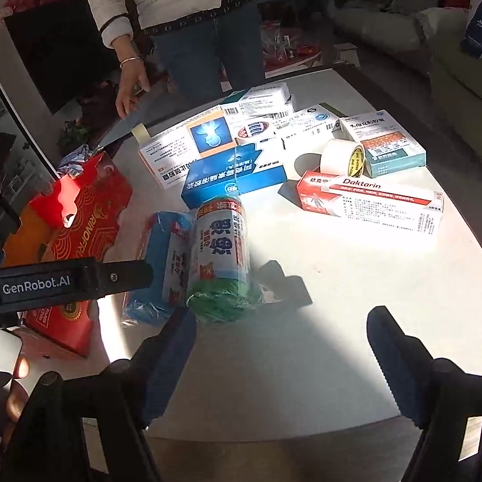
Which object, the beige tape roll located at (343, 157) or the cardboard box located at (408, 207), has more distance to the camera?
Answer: beige tape roll
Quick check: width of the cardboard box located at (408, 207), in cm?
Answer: 3.8
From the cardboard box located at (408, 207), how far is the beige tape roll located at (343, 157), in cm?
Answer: 8.2
